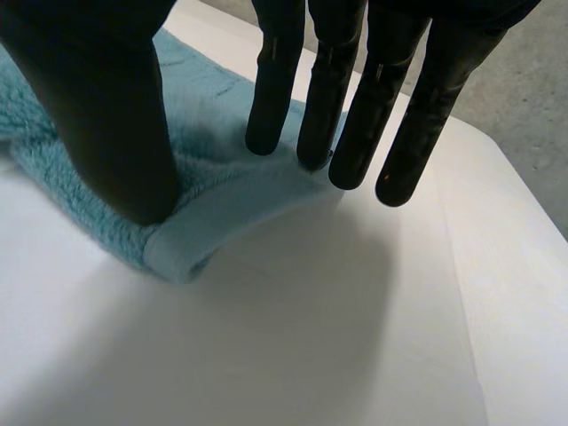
* **depth separation the spot at pixel 517,412 to the spot at pixel 552,32 (centimetres):** 37.1
* **3D distance between the spot at pixel 517,412 and the spot at pixel 314,376 (centimetres):** 8.1
* **point-to-point distance the spot at pixel 157,320–the spot at pixel 552,32 (centimetres):** 64.6
* **the spot at pixel 174,343 depth from viewpoint (centimetres):** 9.5
* **farther of the spot at pixel 551,175 and the spot at pixel 157,320:** spot at pixel 551,175
